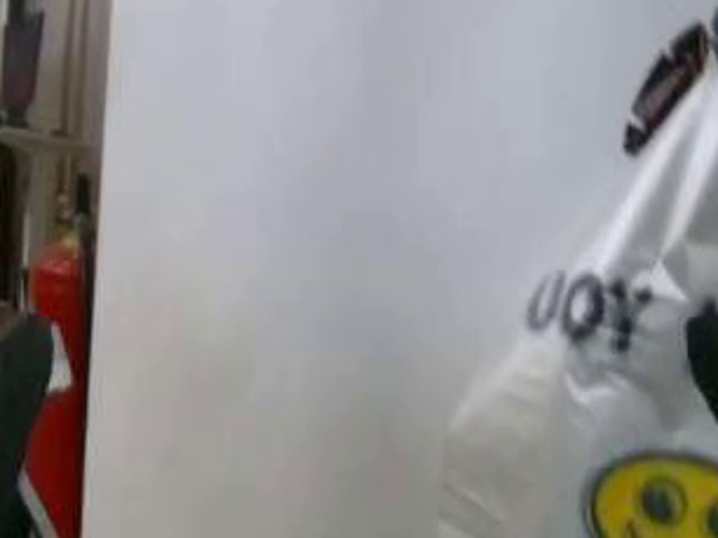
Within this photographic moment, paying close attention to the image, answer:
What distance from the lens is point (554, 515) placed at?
474 millimetres

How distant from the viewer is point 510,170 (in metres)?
0.57

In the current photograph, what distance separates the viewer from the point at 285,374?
72.8 centimetres

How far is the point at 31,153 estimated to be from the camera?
3.50m

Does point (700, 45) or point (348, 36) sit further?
point (348, 36)

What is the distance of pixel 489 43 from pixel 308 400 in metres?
0.28

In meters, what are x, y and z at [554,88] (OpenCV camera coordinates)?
(0.135, -0.094, 0.553)

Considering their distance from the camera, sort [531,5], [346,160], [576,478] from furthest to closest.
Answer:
[346,160] → [531,5] → [576,478]

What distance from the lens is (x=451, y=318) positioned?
23.63 inches

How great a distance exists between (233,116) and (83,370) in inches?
16.18

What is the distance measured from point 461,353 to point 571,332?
12.4cm

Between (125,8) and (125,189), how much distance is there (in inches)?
6.82

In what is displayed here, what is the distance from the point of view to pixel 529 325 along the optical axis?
50.5cm

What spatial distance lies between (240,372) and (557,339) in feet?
1.25

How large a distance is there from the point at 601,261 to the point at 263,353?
0.37 metres

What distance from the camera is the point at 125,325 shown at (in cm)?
93.7

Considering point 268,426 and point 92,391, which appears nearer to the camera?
point 268,426

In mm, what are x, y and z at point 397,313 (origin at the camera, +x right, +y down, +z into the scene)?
(30, 28, 638)

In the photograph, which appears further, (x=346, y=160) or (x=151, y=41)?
(x=151, y=41)

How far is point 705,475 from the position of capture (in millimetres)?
454

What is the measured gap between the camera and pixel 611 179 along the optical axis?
0.52 meters

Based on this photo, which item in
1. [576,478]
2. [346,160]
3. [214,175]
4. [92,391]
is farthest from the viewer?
[92,391]

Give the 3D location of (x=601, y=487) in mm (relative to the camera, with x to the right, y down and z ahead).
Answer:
(144, 98, 465)
